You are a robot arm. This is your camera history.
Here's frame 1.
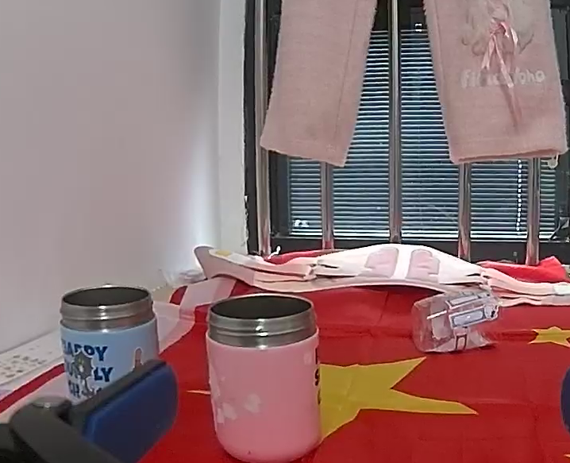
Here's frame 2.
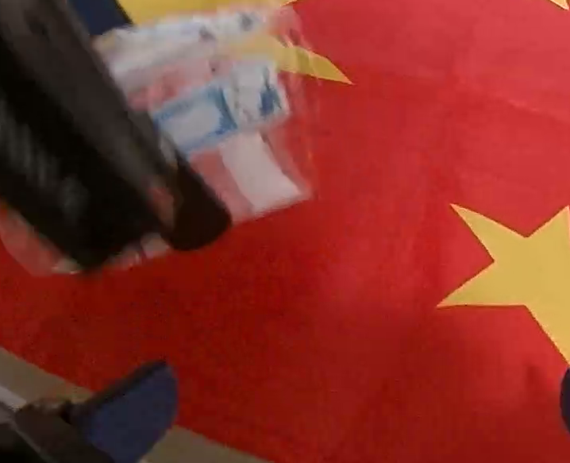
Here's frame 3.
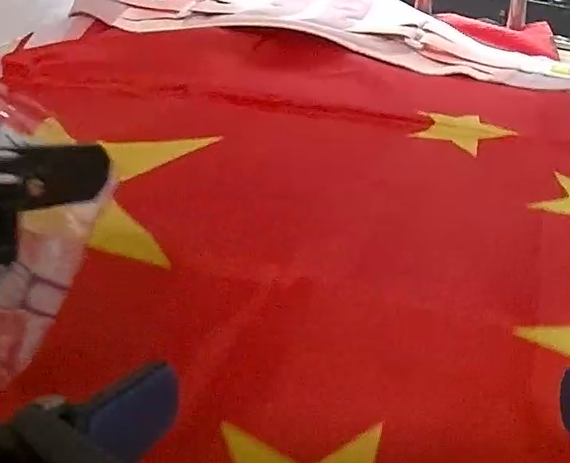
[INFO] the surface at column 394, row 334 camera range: 0.229 m
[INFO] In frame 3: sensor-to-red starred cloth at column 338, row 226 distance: 0.305 m
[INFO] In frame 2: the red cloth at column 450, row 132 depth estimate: 0.268 m
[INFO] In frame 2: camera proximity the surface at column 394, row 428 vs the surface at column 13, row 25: the surface at column 13, row 25
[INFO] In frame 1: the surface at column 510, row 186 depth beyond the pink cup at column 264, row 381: 0.737 m
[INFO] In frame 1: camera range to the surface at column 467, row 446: 0.420 m
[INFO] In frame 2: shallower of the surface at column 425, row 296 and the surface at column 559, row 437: the surface at column 559, row 437
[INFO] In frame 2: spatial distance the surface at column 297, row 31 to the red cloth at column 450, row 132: 0.130 m
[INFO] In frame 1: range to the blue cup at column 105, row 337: 0.440 m
